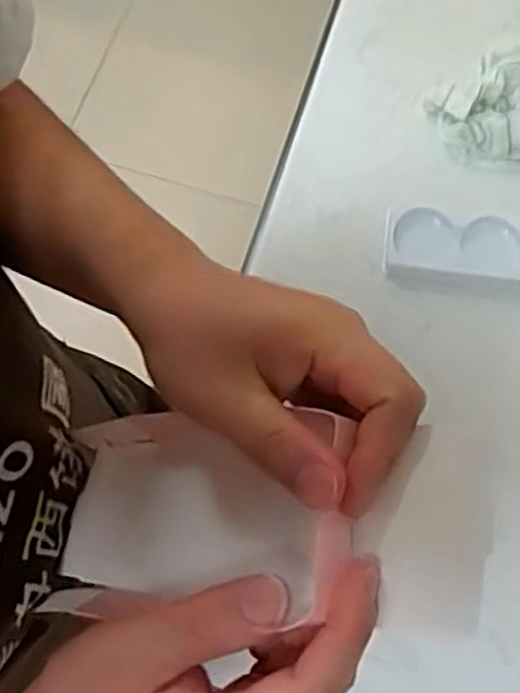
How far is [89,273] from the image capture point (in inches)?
13.52

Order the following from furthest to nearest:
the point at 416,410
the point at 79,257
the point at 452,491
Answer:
the point at 452,491, the point at 79,257, the point at 416,410

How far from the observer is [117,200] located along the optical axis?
1.154 ft

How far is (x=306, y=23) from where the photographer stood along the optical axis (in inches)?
85.40

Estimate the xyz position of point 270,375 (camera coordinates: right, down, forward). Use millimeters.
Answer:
(4, 11, 288)

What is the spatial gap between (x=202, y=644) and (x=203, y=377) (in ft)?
0.314

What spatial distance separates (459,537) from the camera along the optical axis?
710 millimetres

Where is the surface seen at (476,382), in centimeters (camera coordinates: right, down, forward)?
(21.2, 3.6, 73.8)

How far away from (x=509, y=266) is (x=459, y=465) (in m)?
0.202

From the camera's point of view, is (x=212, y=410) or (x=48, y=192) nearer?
(x=212, y=410)

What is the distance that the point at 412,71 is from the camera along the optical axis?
33.80 inches

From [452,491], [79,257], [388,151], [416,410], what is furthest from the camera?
[388,151]

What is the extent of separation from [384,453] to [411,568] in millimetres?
472

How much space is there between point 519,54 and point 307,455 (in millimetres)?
692

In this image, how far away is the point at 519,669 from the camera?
641mm

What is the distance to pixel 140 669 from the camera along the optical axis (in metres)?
0.266

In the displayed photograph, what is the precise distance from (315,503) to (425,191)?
56.7cm

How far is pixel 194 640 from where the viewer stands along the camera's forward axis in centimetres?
26.2

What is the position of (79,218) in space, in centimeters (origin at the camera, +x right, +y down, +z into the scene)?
(-8.0, -5.6, 34.8)

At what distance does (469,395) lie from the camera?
738 mm

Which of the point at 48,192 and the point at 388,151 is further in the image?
the point at 388,151

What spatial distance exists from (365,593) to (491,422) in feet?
1.625
